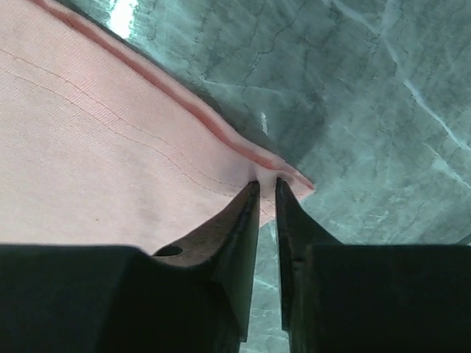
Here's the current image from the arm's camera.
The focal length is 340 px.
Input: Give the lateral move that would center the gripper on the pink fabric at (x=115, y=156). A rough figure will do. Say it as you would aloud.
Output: left by two inches
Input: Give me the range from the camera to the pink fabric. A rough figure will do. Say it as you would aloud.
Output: five inches
